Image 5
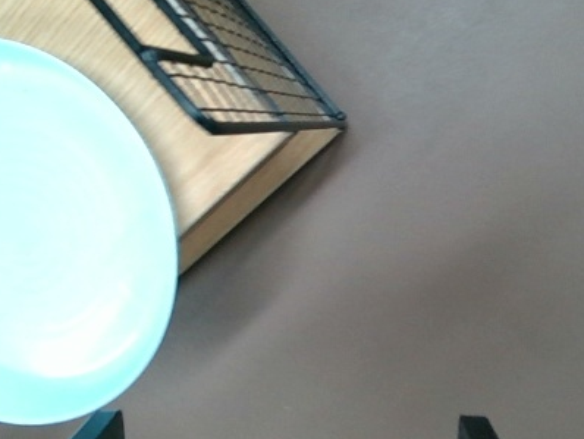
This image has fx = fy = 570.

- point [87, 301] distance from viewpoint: 29.0 centimetres
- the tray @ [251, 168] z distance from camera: 26.3 centimetres
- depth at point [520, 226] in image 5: 38.9 centimetres
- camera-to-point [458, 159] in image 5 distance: 39.2 centimetres
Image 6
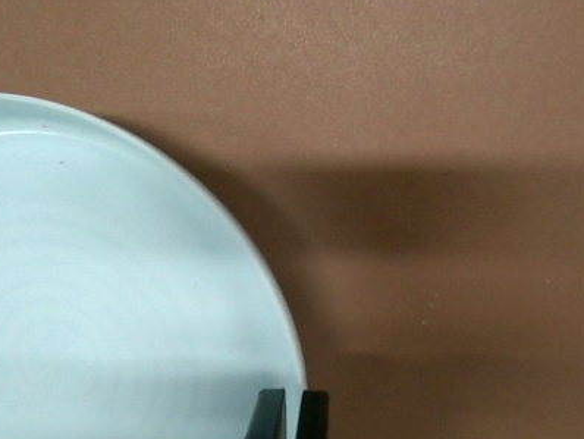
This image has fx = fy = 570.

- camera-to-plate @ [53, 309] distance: 20.4 centimetres
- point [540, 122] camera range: 17.3 centimetres
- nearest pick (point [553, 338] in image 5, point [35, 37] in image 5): point [35, 37] in image 5
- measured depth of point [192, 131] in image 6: 19.0 centimetres
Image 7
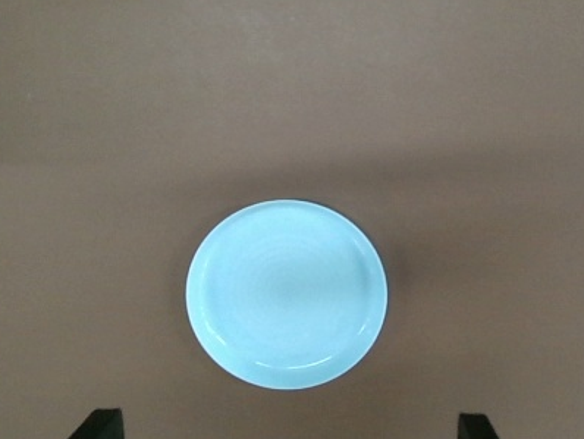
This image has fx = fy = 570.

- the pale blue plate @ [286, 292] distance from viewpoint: 54.3 centimetres
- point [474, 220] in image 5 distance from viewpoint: 39.6 centimetres
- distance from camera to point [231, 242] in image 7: 53.3 centimetres
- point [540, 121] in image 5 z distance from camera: 37.4 centimetres
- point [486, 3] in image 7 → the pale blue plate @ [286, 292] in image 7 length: 31.6 centimetres
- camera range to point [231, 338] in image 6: 19.1 centimetres
